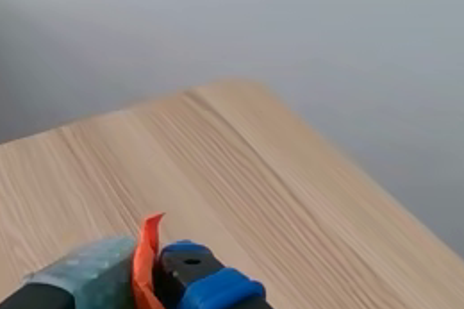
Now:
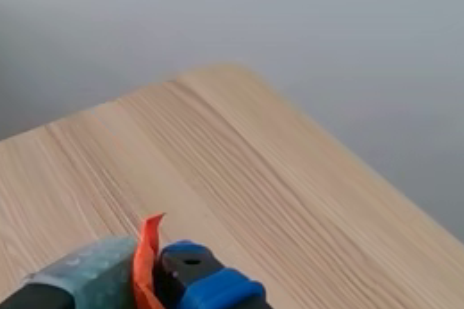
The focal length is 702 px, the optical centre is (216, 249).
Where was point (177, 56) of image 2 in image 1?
[189, 69]
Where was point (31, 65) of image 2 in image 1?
[40, 70]
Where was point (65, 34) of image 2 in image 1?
[77, 41]
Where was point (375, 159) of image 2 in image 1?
[381, 184]
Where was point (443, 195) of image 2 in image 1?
[447, 224]
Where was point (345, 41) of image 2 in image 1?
[359, 65]
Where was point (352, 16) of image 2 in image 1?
[367, 40]
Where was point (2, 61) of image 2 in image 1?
[12, 64]
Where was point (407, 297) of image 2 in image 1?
out of view
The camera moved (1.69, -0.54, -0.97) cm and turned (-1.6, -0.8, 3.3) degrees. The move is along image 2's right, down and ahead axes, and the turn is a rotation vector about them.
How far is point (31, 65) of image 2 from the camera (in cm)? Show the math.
In image 1: (40, 70)
Lens distortion: small
Without the rotation = (40, 70) rotated by (1.6, 0.8, -3.3) degrees = (39, 60)
Disparity in x = 39 - 31 = 8 px, too small to triangulate
Depth by eye ~ 125.6 cm
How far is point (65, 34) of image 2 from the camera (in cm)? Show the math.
In image 1: (77, 41)
Lens distortion: small
Without the rotation = (77, 41) rotated by (1.6, 0.8, -3.3) degrees = (74, 28)
Disparity in x = 74 - 65 = 9 px, too small to triangulate
Depth by eye ~ 117.6 cm
